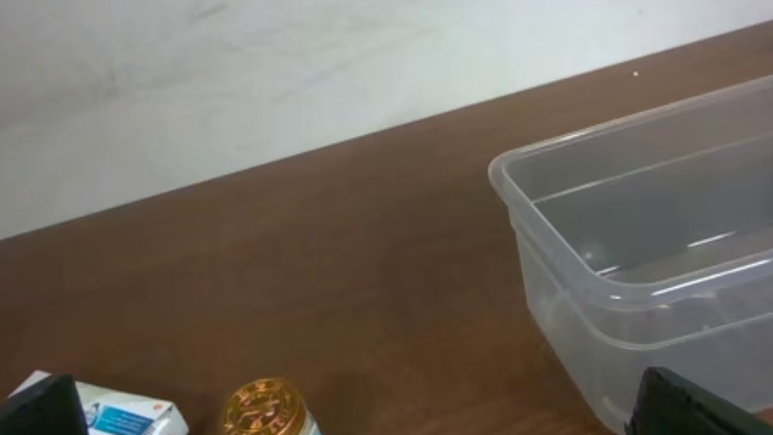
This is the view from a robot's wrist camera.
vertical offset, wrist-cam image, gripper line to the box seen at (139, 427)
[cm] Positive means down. 17
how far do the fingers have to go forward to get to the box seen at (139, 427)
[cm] 14
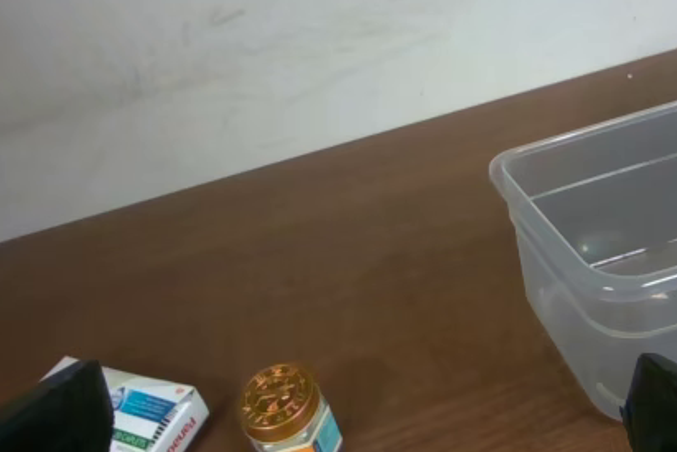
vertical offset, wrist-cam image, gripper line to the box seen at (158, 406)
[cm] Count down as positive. 17
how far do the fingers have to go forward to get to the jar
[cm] 11
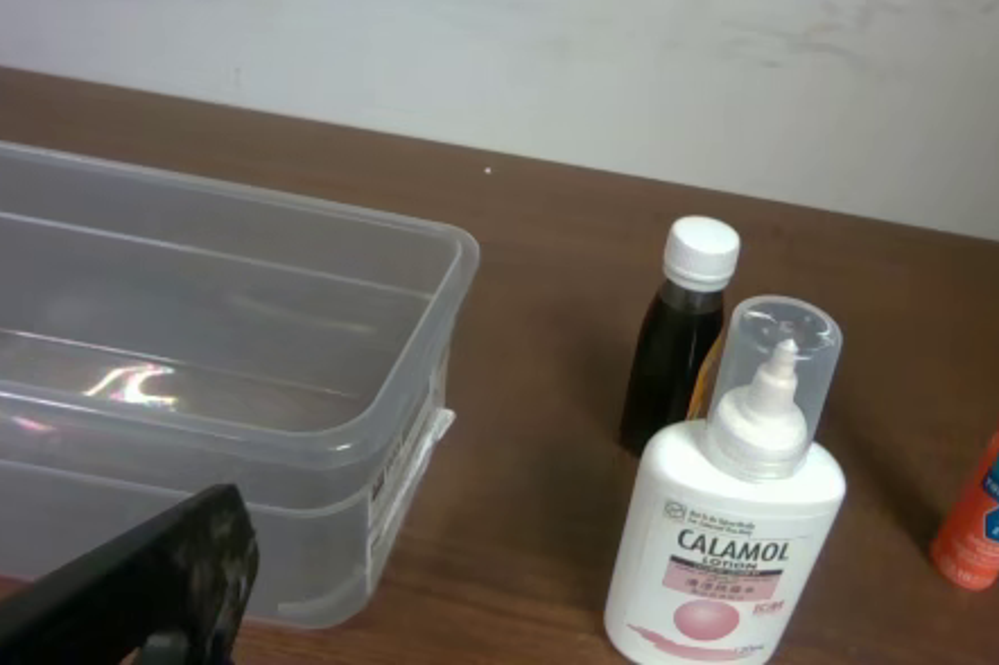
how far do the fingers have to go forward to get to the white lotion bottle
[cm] 9
